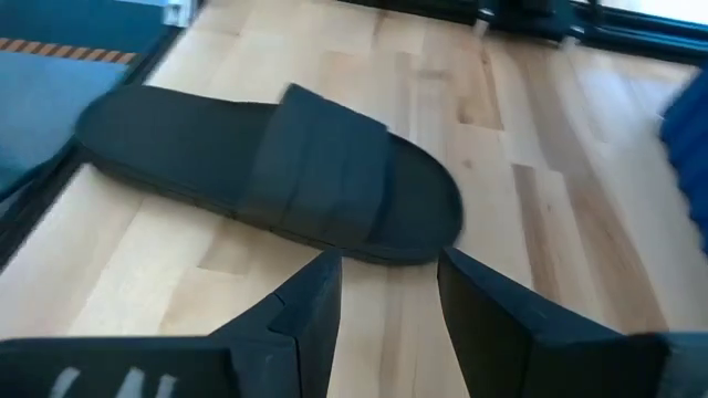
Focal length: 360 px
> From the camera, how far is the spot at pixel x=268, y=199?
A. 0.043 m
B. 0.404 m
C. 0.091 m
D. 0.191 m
D
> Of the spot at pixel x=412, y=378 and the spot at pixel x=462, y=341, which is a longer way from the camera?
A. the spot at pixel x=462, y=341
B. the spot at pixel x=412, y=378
B
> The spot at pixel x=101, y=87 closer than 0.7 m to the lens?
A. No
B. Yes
B
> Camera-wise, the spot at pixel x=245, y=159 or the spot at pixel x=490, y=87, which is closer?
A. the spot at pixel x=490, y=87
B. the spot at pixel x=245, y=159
B
